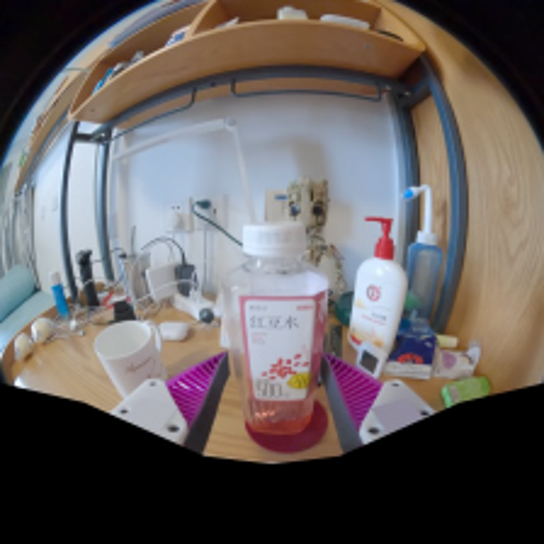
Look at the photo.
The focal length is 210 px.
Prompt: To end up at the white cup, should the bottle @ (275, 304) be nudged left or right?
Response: left

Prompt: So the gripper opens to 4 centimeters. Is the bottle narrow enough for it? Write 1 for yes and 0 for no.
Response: 0

